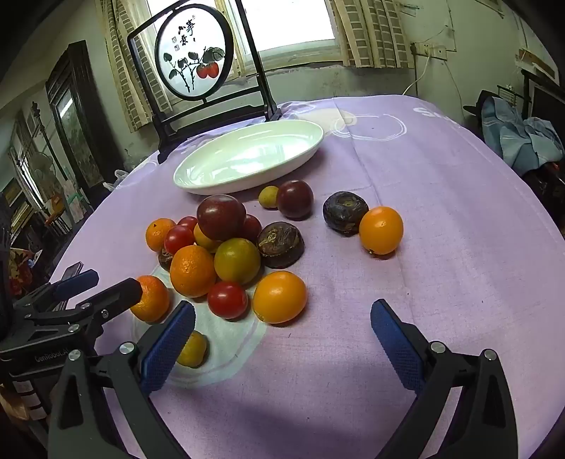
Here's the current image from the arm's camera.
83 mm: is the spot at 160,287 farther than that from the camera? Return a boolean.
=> True
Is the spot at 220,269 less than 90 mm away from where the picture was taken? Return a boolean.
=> False
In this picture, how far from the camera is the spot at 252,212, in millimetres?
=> About 251 mm
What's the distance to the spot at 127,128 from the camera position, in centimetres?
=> About 113.2 cm
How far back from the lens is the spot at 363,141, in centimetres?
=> About 30.8 cm
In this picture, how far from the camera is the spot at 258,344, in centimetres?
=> About 14.2 cm
